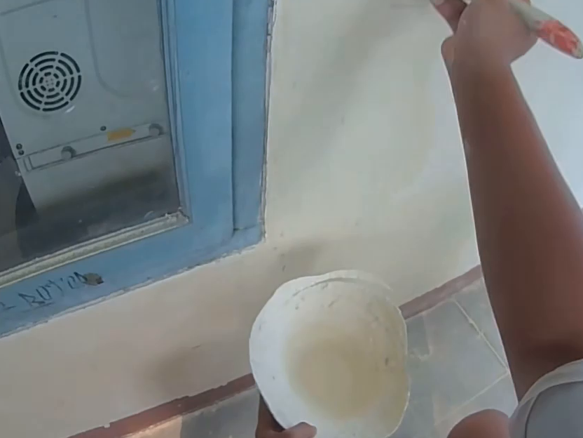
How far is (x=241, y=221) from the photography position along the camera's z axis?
0.523m

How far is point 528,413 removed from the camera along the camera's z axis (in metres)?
0.218

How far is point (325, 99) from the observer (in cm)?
45.0

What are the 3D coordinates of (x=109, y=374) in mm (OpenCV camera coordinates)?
(-291, 240, 608)

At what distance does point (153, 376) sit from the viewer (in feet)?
2.250

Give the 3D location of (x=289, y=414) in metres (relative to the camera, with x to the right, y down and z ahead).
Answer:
(-0.003, 0.217, 0.447)

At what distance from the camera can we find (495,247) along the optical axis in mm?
273

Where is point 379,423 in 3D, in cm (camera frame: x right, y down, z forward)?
(10.6, 24.4, 47.0)

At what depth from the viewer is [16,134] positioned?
1.822 feet

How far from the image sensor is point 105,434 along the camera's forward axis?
0.747 meters

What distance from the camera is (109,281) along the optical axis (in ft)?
1.547

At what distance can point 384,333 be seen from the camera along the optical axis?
0.547 m
